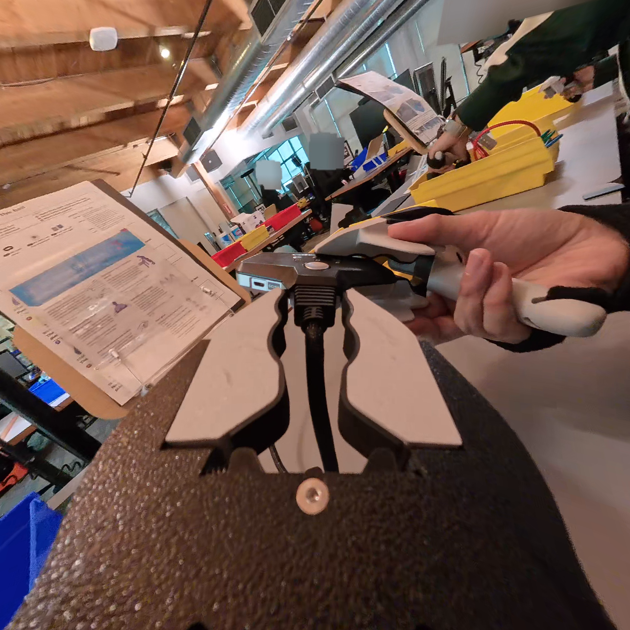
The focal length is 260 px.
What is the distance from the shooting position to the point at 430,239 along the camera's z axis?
17.2cm

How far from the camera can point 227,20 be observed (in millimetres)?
3396

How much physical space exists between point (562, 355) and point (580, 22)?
631 mm

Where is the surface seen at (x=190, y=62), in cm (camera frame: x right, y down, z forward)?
(-201.7, -407.9, 427.0)

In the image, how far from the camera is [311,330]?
0.12 metres

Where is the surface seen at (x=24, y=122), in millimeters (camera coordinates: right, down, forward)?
(-3368, -2237, 3067)

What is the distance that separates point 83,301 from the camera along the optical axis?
464 millimetres

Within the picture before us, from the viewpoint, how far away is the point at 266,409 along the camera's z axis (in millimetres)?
69

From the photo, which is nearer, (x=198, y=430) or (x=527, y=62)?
(x=198, y=430)

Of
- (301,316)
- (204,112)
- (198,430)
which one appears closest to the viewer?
(198,430)

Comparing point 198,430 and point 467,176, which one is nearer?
point 198,430

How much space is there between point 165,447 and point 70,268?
59.3 centimetres

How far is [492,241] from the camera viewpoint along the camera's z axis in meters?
0.17

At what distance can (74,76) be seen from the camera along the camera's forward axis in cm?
333.0

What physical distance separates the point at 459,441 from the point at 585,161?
2.646 feet

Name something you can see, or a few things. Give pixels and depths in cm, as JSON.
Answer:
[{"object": "small grey-and-black metal HDMI switch", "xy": [306, 269], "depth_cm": 15.3}, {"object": "ribbed black HDMI plug", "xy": [314, 300], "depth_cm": 13.1}, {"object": "yellow plastic bin", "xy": [487, 177], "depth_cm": 60.9}]

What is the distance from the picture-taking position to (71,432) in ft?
2.31

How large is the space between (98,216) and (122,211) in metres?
0.05
